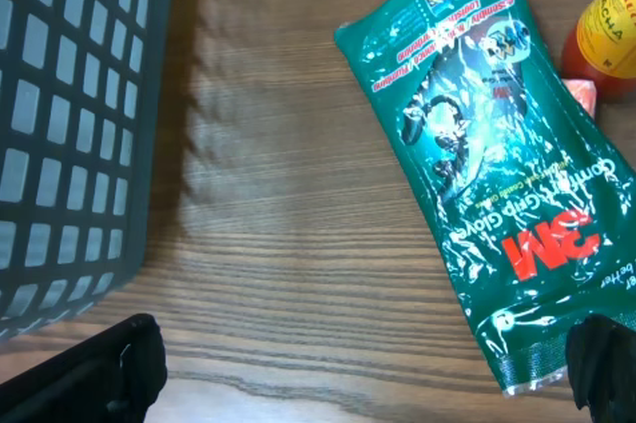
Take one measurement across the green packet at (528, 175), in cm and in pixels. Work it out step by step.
Actual size ≈ 12.7 cm
Edges: (434, 236), (599, 131)
Size in pixels = √((599 - 434)² + (236 - 131)²) = 196 px
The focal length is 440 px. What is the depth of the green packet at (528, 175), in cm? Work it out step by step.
Depth = focal length · actual size / size in pixels = 440 · 12.7 / 196 = 28.5 cm
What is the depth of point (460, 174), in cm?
30.2
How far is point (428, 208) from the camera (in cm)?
31.3
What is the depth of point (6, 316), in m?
0.226
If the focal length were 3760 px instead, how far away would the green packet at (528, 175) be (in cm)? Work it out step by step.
Depth = focal length · actual size / size in pixels = 3760 · 12.7 / 196 = 243.6 cm
